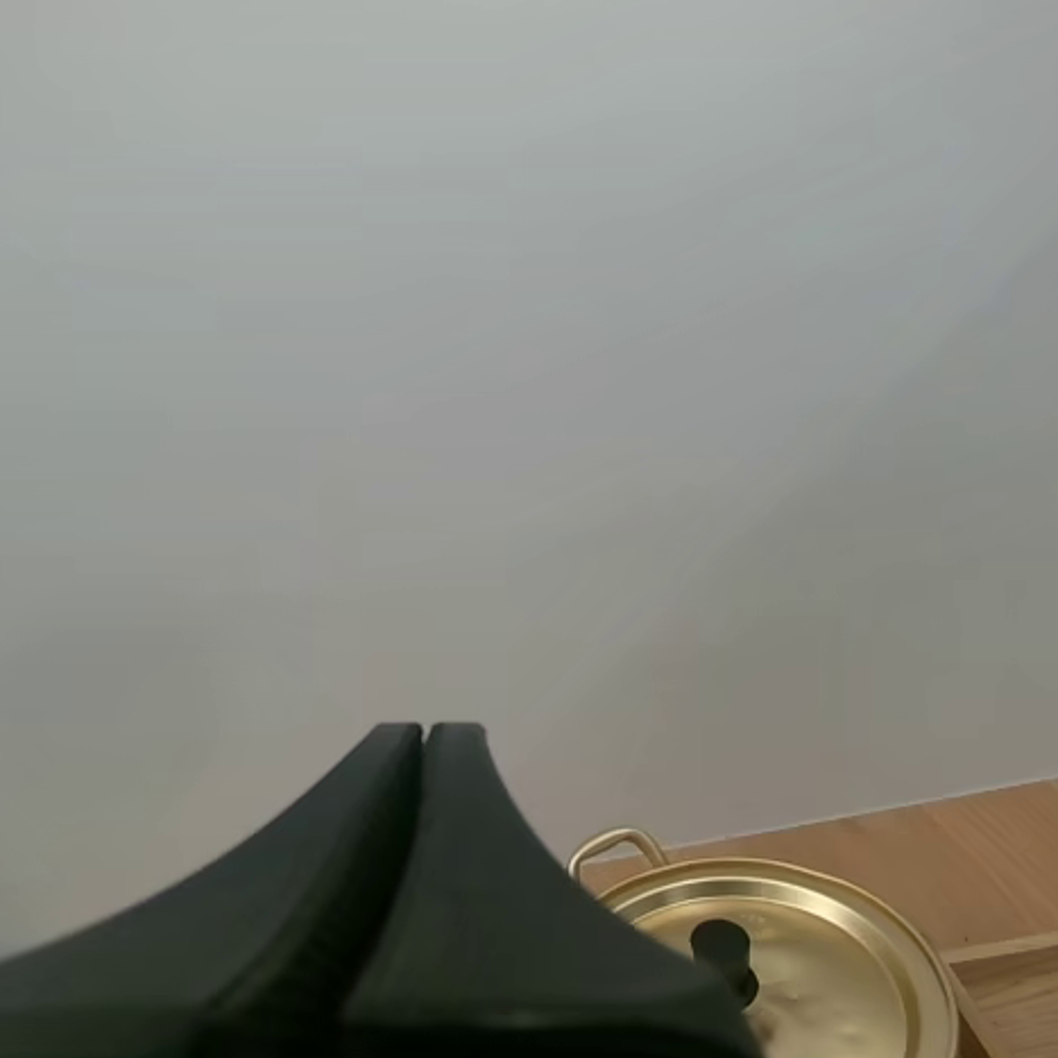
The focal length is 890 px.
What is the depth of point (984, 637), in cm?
53.6
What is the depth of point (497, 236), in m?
0.457
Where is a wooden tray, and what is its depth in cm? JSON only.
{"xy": [1054, 1018], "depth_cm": 38.8}
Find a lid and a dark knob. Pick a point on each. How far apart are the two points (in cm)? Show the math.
Lid: pixel (841, 984), depth ≈ 35.0 cm
Dark knob: pixel (721, 941), depth ≈ 34.8 cm
Offset across the image ≈ 5.2 cm
Depth offset = 35.0 - 34.8 = 0.2 cm
Straight-line distance = √(offset across the image² + depth offset²) = √(5.2² + 0.2²) = 5.2 cm
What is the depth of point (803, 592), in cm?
52.3
